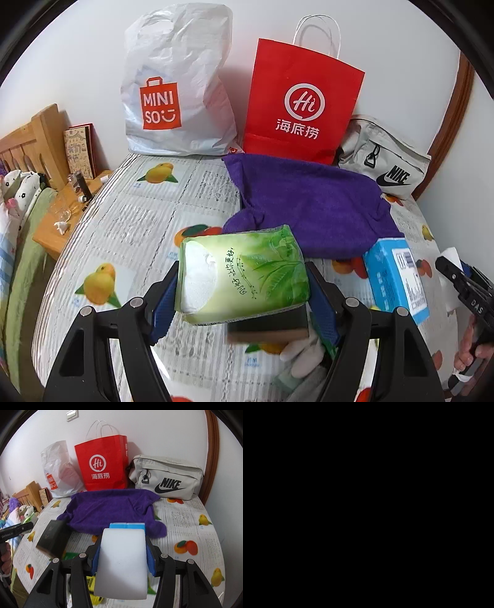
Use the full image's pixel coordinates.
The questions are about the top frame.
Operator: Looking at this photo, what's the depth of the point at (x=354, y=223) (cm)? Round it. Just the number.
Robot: 33
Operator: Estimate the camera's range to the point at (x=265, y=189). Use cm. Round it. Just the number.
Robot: 35
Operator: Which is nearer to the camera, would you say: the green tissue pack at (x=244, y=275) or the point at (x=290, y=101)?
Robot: green tissue pack at (x=244, y=275)
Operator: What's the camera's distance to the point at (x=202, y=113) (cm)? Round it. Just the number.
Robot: 30
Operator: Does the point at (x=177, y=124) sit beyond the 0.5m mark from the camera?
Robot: nope
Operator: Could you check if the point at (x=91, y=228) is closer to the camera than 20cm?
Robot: nope
